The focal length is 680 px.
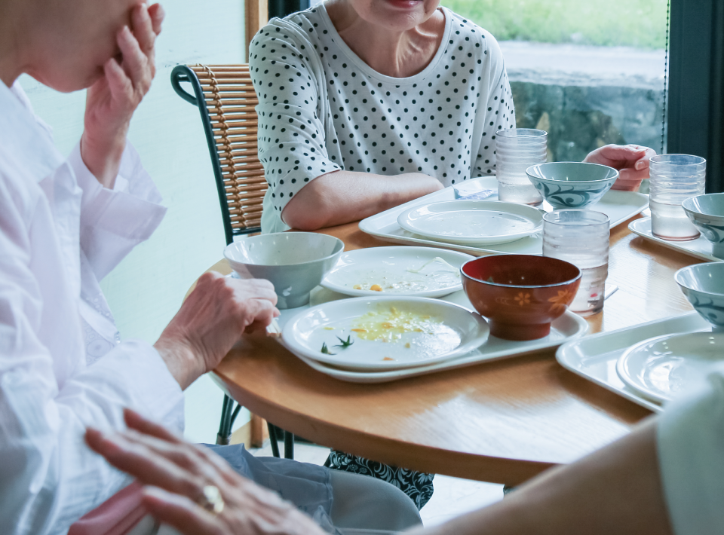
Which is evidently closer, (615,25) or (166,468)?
(166,468)

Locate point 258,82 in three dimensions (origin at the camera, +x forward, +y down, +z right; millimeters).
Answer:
(1752, -476, -267)

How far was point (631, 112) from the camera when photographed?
8.02 feet

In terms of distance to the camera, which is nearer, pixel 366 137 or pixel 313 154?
pixel 313 154

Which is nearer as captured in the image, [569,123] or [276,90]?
[276,90]

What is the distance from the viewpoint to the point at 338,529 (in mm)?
1008

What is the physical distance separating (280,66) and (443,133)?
56 cm

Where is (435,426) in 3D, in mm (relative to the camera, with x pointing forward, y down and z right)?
(750, 175, 81)

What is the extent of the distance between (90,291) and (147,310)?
3.46 ft

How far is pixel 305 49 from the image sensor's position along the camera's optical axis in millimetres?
1810

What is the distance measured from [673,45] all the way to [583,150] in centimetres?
48

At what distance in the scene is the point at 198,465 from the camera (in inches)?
22.2

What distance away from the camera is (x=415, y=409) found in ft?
2.57

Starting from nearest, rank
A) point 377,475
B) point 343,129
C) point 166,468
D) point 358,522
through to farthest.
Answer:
point 166,468, point 358,522, point 377,475, point 343,129

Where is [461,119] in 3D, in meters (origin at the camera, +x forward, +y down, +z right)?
(2.03, -0.44, 0.30)

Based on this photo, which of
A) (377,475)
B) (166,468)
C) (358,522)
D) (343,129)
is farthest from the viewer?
(343,129)

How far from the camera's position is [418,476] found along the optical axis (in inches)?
61.5

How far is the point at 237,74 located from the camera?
2.14 m

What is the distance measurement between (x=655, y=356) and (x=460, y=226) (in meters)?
0.61

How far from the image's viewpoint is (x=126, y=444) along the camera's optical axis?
0.54 m

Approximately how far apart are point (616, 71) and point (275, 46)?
4.32 feet

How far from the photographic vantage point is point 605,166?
148cm

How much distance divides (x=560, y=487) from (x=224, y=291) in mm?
617
